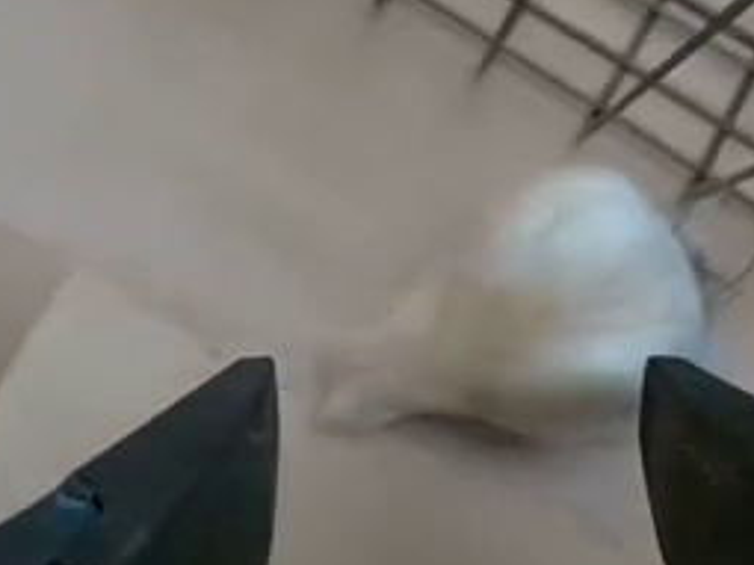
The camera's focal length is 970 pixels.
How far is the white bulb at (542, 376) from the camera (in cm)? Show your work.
Real size ≈ 4.4 cm
Edges: (444, 261), (600, 443)
Size in the image = √((600 − 444)² + (443 − 261)²) = 240 px
Distance from the camera = focal length × real size / size in the image = 970 × 4.4 / 240 = 17.8 cm
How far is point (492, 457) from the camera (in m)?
0.18
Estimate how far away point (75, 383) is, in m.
0.17
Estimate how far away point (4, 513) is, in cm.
16.5
